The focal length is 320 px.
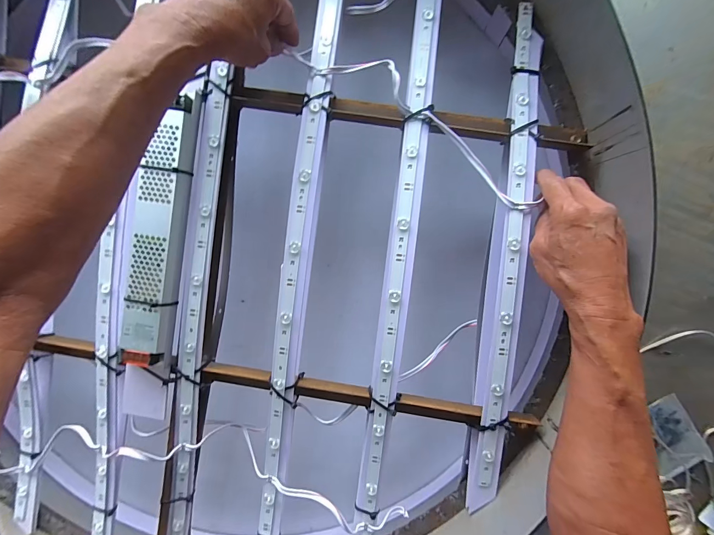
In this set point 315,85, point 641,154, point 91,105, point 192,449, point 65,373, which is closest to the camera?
point 91,105

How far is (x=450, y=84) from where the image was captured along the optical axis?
488 mm

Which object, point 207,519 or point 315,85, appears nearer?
point 315,85

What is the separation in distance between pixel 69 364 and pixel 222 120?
15.19 inches

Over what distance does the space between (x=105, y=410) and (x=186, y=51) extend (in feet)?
1.324

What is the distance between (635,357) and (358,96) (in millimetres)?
412

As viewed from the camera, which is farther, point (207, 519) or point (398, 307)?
point (207, 519)

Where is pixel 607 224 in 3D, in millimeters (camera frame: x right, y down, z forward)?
(214, -37, 277)

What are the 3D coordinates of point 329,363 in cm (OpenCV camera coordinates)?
(-3.9, 13.7, 45.8)

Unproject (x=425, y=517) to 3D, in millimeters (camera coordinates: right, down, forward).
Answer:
(82, 301, 389)

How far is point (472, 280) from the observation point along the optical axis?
1.286 feet

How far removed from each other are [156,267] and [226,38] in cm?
23.2

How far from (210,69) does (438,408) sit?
1.483 ft

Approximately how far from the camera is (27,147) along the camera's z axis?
0.191 meters

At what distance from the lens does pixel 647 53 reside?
0.419 metres

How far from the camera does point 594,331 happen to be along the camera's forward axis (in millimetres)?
266

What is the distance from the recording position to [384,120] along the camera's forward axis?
373 millimetres

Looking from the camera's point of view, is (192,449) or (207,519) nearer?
(192,449)

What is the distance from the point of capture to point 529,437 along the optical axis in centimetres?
37.4

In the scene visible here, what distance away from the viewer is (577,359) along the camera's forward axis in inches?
10.98

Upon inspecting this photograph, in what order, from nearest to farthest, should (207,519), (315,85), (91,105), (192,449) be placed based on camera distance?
(91,105) < (315,85) < (192,449) < (207,519)

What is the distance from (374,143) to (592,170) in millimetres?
253

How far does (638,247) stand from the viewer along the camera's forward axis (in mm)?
296
